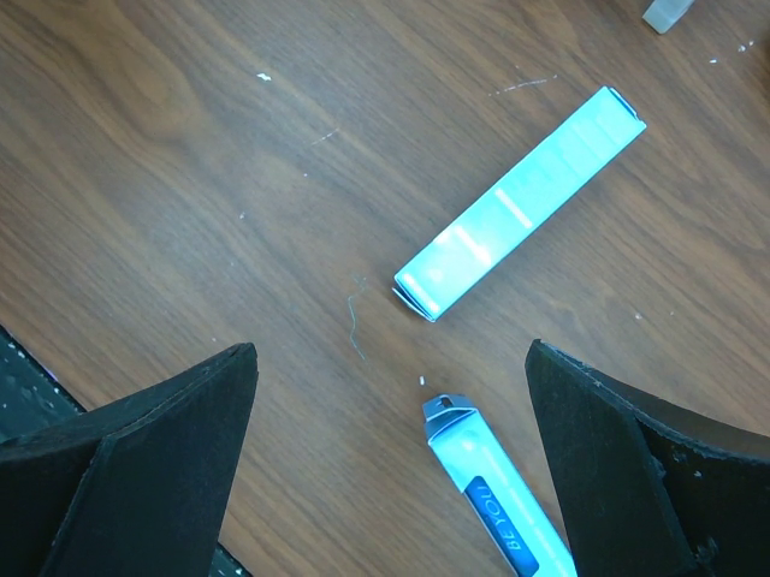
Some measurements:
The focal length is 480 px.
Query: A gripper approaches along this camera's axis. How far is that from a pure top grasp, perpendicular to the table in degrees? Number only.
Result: 2
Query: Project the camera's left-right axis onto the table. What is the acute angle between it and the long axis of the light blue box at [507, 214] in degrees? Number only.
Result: 42
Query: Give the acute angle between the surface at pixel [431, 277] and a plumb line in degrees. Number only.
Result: 89
